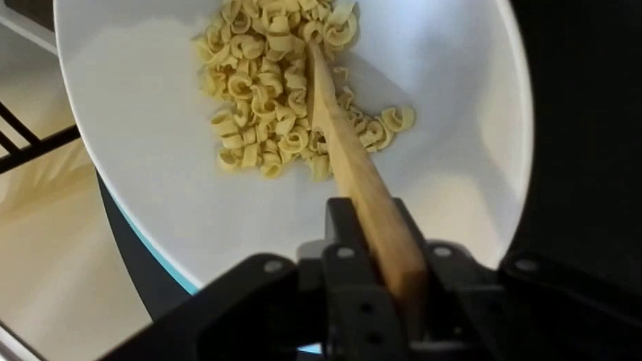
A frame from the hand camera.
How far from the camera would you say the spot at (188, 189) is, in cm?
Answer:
38.7 cm
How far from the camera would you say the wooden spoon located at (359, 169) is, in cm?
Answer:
17.9 cm
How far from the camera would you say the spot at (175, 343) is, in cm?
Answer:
9.2 cm
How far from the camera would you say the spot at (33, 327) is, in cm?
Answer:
100.3 cm
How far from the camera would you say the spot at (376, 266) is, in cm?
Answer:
13.7 cm
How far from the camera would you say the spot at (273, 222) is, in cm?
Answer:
40.0 cm
